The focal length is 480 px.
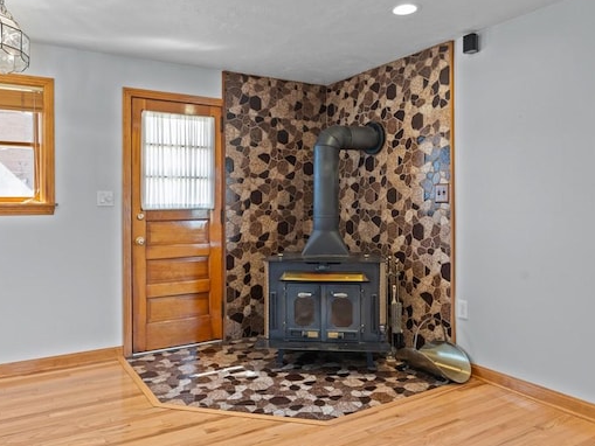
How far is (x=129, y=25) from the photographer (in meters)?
2.88

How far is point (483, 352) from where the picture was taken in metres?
3.10

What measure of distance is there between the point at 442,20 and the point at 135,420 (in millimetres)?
2842

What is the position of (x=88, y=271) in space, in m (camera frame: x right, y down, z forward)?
(-1.50, 0.35, 3.40)

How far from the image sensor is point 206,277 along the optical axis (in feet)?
12.8

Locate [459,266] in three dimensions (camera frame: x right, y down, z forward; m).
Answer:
(1.08, 0.29, 3.24)

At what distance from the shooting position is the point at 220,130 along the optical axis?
3923mm

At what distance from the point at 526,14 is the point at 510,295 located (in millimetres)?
1662

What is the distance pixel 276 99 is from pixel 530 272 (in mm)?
2464

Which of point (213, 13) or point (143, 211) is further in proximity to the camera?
point (143, 211)

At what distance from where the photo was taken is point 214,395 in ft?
9.16

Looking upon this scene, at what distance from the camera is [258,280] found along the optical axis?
4.15 metres

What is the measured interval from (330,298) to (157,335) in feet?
4.63

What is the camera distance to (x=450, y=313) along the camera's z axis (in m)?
3.28

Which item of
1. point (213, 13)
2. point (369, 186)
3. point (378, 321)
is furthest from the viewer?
point (369, 186)

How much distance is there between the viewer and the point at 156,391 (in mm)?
2850

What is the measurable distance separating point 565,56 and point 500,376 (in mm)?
1897

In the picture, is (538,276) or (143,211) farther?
(143,211)

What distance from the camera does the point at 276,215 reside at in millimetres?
4250

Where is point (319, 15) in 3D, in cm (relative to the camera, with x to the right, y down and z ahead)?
(13, -121, 279)

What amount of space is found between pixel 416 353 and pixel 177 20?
2572mm

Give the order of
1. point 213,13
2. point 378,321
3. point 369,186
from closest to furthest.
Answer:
point 213,13 < point 378,321 < point 369,186
